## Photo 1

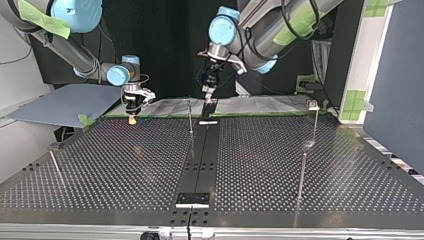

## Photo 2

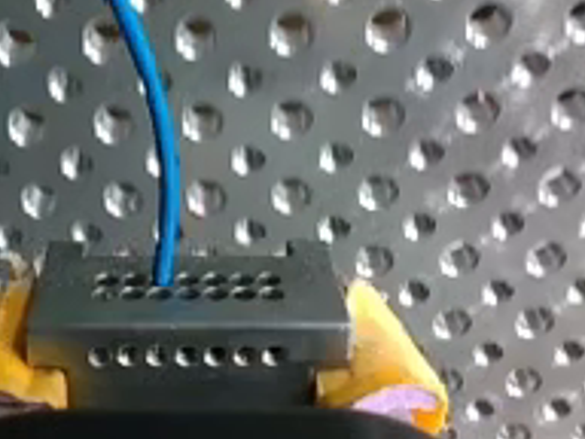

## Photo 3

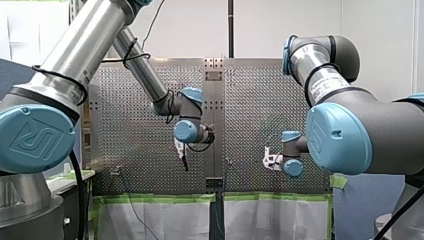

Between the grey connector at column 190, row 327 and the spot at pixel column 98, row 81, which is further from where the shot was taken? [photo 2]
spot at pixel column 98, row 81
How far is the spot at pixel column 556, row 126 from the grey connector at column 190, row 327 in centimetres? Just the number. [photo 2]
12.5
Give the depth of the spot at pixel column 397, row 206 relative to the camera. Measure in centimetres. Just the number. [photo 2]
22.2
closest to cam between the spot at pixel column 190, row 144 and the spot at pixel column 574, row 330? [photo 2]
spot at pixel column 190, row 144
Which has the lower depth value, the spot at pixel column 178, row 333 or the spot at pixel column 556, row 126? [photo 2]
spot at pixel column 178, row 333
